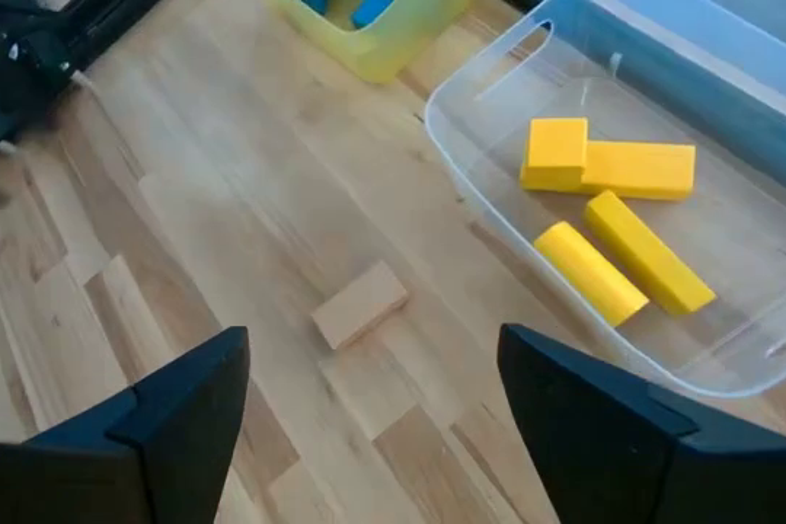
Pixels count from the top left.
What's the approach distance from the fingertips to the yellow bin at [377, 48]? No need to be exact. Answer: 27 cm
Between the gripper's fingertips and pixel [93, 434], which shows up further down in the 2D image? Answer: Pixel [93, 434]
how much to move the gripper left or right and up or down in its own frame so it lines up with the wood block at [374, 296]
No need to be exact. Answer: Right by 2 cm, then down by 7 cm
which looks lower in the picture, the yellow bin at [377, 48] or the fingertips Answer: The fingertips
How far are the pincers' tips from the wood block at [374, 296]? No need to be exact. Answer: 20 cm
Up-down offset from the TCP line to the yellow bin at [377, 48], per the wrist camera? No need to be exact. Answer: Up by 8 cm
